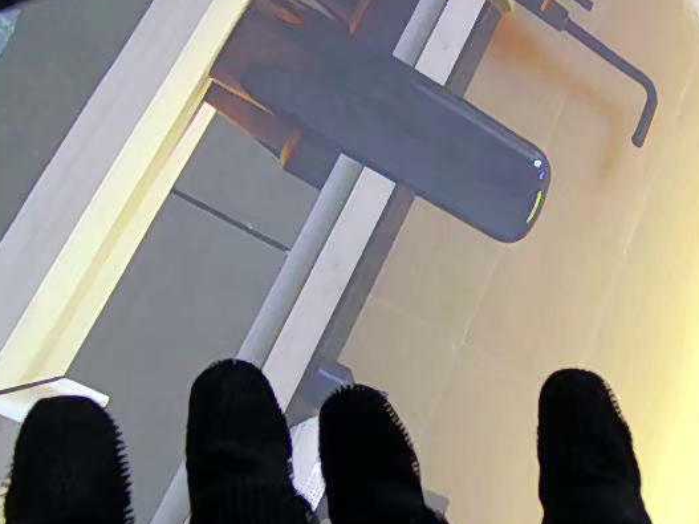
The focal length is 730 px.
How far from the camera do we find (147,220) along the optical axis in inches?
19.19

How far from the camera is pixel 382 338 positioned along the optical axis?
50.6 centimetres

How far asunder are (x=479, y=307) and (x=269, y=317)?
153mm

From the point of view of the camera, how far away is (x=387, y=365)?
19.82 inches

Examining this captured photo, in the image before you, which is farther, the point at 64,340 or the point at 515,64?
the point at 515,64

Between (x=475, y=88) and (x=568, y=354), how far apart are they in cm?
21.6

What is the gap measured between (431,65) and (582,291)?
0.207m

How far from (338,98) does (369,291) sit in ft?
0.458

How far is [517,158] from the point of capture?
0.557 meters

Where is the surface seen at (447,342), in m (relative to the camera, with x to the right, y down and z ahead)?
(0.072, 0.059, 0.516)

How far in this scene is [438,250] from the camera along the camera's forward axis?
1.729ft

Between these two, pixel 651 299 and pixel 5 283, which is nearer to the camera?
pixel 5 283

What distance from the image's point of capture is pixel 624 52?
603mm

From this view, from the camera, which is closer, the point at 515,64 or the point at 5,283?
the point at 5,283

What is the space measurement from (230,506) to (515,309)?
0.459 meters

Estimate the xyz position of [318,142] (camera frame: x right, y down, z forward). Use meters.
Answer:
(-0.019, -0.083, 0.522)

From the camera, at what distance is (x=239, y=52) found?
1.711 feet

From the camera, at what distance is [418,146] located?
539 mm

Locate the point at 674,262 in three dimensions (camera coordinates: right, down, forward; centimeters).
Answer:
(27.0, 0.0, 57.7)

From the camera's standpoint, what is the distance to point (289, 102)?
0.522m

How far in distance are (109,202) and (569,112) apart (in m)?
0.352
